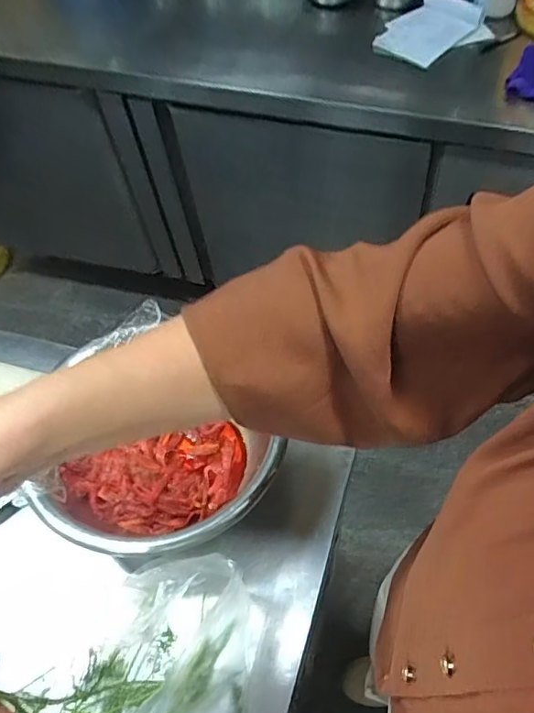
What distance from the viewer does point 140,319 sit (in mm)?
671

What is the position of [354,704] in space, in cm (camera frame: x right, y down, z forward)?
(20.0, 80.2, 104.9)

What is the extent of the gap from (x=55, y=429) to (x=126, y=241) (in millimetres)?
1504

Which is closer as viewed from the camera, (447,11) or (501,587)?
(501,587)

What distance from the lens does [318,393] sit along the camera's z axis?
339 millimetres

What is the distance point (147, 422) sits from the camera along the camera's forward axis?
308mm

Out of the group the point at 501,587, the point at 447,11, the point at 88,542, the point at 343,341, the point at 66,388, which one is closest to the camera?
the point at 501,587

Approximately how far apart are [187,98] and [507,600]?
1268mm

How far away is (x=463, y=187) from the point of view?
113.2 centimetres

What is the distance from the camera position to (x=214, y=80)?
4.022ft

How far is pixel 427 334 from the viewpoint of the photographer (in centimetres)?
29.9

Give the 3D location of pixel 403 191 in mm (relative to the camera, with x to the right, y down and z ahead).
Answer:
(317, -359, 1216)

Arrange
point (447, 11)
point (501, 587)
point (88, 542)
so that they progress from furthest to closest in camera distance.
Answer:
point (447, 11), point (88, 542), point (501, 587)

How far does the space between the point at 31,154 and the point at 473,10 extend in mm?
1159

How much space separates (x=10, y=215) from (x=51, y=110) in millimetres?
477

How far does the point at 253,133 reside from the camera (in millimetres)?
1248

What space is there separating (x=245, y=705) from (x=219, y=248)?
50.62 inches

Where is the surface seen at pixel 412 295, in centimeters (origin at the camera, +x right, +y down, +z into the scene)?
(8.4, -3.2, 29.4)

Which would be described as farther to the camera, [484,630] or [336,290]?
[336,290]

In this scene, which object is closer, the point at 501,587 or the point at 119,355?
the point at 501,587

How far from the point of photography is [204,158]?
1.341m

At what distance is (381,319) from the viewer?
30.2 centimetres

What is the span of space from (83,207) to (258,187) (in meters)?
0.599
